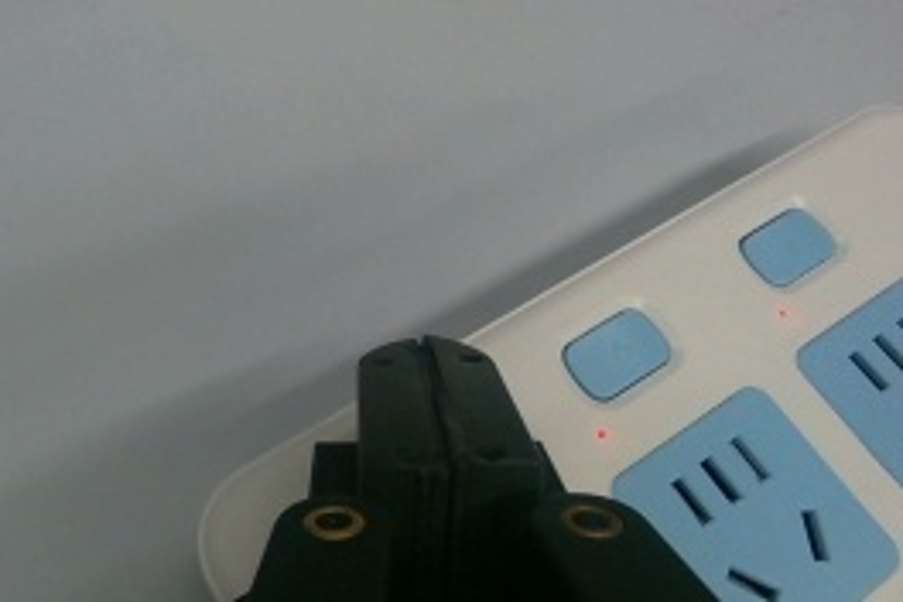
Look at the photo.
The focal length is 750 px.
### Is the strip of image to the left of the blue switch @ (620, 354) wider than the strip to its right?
Yes

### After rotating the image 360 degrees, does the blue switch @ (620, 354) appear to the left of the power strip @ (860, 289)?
Yes

